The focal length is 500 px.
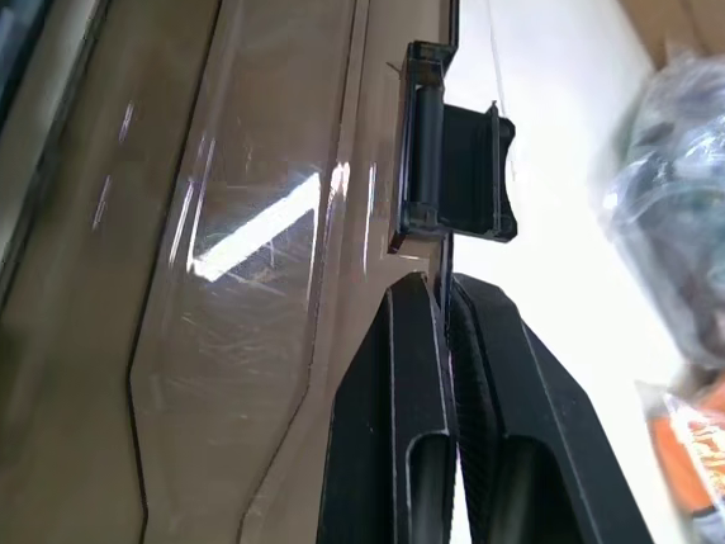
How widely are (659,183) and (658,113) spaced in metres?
0.09

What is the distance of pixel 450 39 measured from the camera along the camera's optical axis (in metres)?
0.12

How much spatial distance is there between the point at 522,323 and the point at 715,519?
30.9 centimetres

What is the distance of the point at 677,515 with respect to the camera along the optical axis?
301mm

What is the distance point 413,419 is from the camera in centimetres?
6.1

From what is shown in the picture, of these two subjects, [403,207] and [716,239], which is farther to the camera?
[716,239]

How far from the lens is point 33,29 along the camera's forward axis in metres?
0.11

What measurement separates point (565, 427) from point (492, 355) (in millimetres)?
13

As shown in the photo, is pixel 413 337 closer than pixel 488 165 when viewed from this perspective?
Yes

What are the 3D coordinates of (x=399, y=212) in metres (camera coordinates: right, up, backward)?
(0.007, 0.012, -0.096)

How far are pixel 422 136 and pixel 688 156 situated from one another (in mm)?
313

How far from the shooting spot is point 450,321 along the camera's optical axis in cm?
8.2

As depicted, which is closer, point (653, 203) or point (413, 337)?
point (413, 337)

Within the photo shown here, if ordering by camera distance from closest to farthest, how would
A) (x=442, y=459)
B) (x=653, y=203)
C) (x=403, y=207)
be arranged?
(x=442, y=459)
(x=403, y=207)
(x=653, y=203)

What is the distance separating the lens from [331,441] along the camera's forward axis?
62mm

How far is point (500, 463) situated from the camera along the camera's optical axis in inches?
2.39

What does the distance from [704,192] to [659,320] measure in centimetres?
9.8

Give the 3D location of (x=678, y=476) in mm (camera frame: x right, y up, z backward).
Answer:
(186, -120, -293)

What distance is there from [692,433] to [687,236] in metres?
0.13

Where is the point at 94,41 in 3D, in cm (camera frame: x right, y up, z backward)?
(-7.0, 6.0, -12.8)

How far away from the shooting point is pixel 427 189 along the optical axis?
0.319ft

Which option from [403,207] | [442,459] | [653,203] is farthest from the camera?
[653,203]

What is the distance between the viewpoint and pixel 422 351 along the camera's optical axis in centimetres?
7.0
